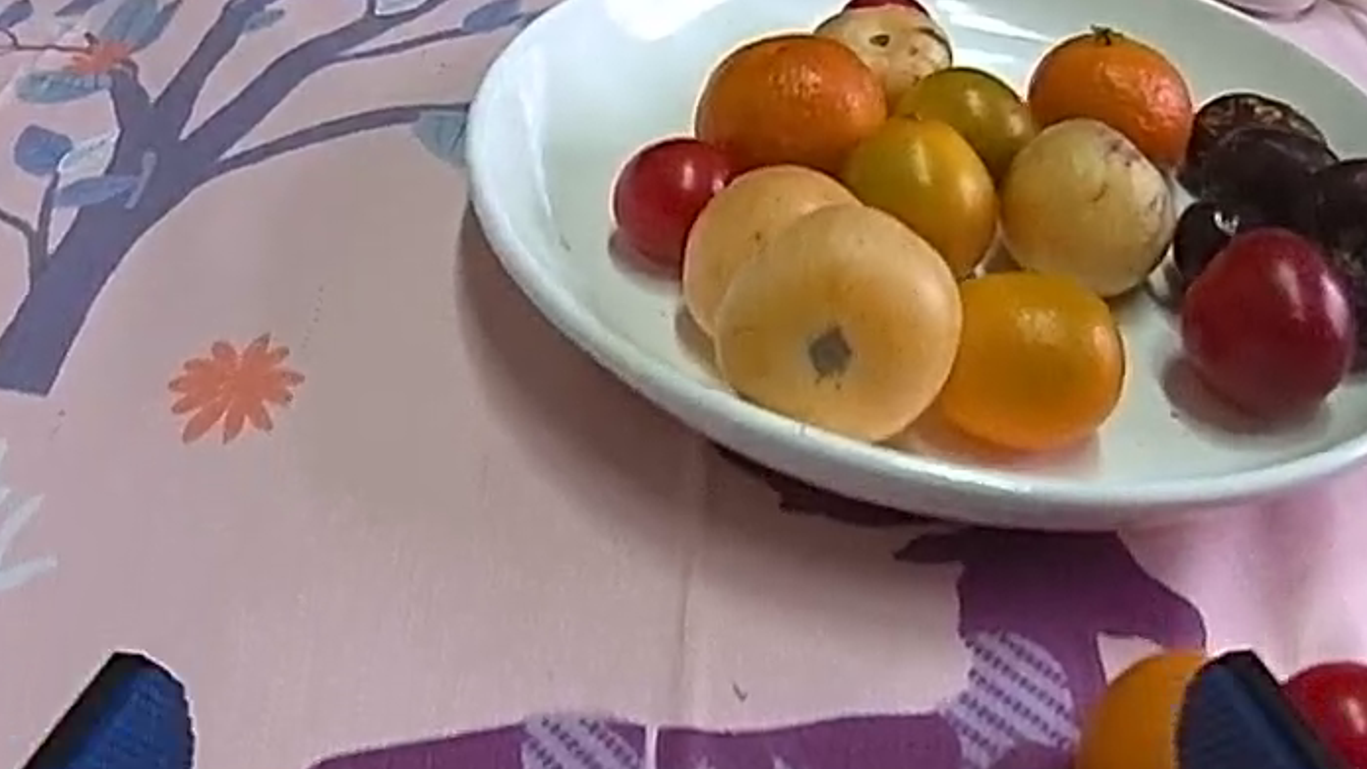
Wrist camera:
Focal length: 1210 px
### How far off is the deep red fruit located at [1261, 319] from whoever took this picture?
23.1 centimeters

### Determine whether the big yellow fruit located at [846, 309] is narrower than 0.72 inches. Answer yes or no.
no

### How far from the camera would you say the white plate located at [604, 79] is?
33.1 centimeters

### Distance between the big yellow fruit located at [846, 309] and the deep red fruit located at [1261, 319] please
9.6 centimeters

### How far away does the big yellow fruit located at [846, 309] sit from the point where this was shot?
20.5 centimeters

